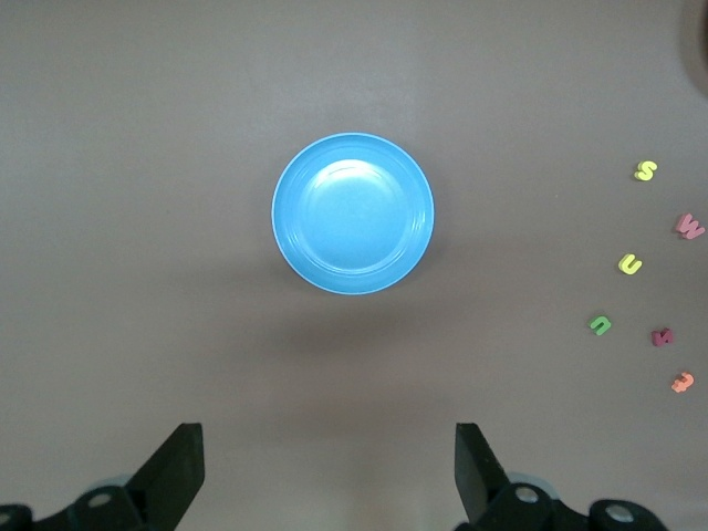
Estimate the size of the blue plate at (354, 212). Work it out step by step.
Physical size ≈ 19.9 cm
Edge pixels: (271, 214), (434, 214)
Size in the image = 434 - 271 = 163 px
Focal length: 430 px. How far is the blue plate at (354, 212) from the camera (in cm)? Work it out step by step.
Depth = focal length × physical size / size in the image = 430 × 19.9 / 163 = 52.5 cm
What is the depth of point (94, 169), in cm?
52.1
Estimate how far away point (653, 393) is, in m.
0.624
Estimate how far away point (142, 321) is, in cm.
56.5
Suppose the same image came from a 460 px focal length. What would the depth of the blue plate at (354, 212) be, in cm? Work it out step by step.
Depth = focal length × physical size / size in the image = 460 × 19.9 / 163 = 56.2 cm
